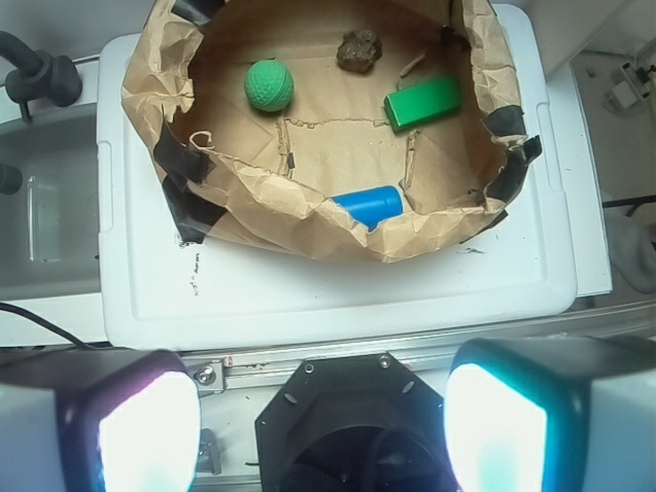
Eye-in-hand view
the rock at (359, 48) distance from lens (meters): 0.31
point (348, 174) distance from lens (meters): 0.31
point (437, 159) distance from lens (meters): 0.31
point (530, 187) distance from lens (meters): 0.33
